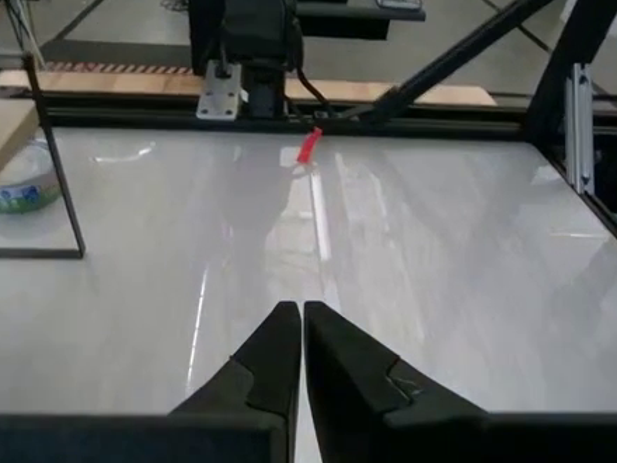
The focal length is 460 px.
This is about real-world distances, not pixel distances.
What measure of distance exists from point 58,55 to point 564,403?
3.209 meters

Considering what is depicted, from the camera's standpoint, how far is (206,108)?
575 millimetres

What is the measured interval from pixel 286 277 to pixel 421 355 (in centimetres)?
12.6

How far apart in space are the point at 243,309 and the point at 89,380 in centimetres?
12.6

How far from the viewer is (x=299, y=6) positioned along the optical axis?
83.0 centimetres

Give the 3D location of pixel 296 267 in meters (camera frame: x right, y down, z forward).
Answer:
(-0.012, 0.032, 0.409)

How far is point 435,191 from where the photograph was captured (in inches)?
20.51

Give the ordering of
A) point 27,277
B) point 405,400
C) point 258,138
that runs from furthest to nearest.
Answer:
1. point 258,138
2. point 27,277
3. point 405,400

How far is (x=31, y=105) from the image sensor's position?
0.285m

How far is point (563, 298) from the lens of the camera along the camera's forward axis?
1.376 ft

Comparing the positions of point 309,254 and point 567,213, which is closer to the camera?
point 309,254

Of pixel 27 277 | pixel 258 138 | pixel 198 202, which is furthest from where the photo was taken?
pixel 258 138

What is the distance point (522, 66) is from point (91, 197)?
11.753ft

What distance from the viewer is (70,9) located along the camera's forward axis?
3355 mm

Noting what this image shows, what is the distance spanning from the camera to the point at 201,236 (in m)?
0.425

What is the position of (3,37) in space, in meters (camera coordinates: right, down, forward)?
(-2.021, -1.292, 2.812)

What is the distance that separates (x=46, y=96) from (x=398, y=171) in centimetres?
46.4

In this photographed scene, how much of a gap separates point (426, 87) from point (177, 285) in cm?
38.8

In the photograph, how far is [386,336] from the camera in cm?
36.4

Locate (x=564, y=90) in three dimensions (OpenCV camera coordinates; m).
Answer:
(0.307, -0.170, 0.584)

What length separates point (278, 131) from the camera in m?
0.580

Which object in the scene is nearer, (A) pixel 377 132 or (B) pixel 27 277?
(B) pixel 27 277

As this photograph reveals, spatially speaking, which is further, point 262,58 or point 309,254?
point 262,58
